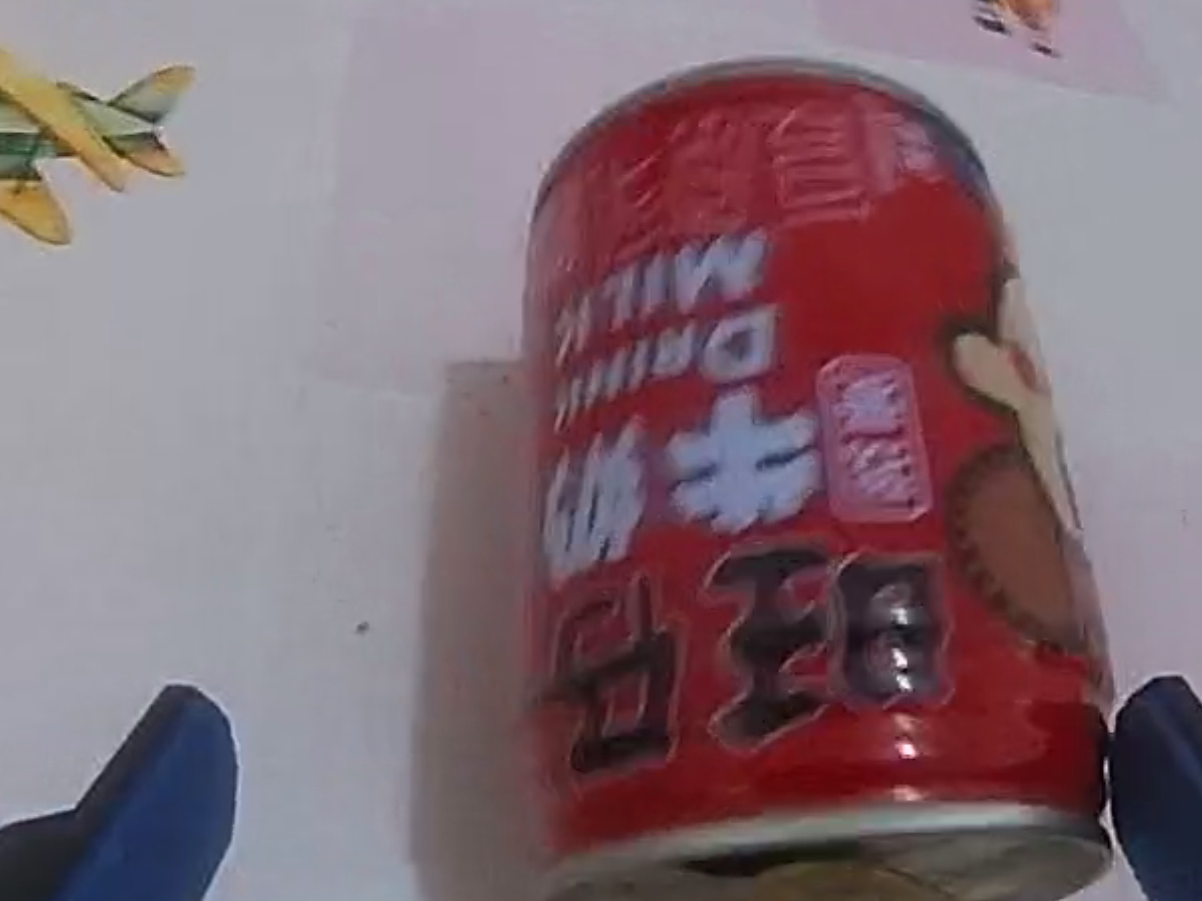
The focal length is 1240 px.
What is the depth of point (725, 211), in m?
0.128
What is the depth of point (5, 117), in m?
0.191
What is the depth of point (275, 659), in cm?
15.1
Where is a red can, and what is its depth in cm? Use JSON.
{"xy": [817, 625], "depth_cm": 10.4}
